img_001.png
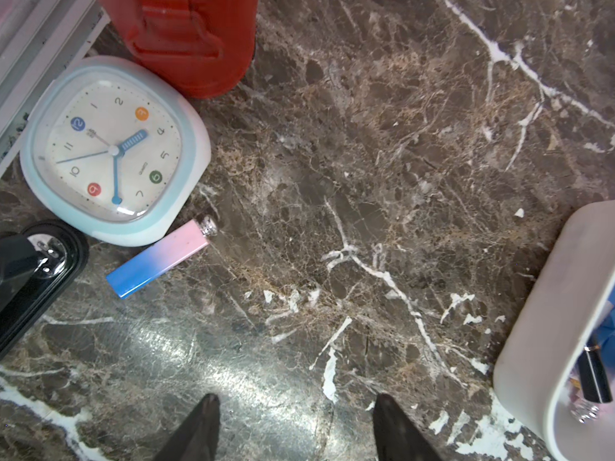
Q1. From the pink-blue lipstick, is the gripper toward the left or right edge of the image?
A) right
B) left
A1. A

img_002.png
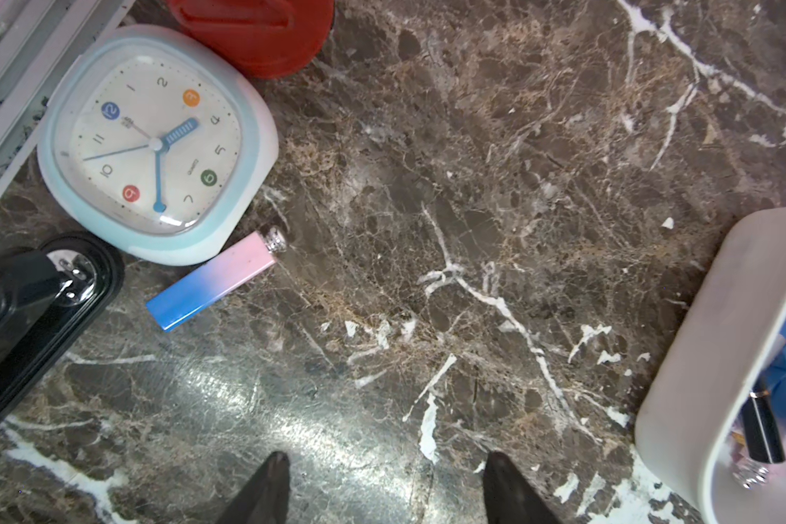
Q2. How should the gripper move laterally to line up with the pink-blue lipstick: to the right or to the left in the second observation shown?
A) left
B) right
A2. A

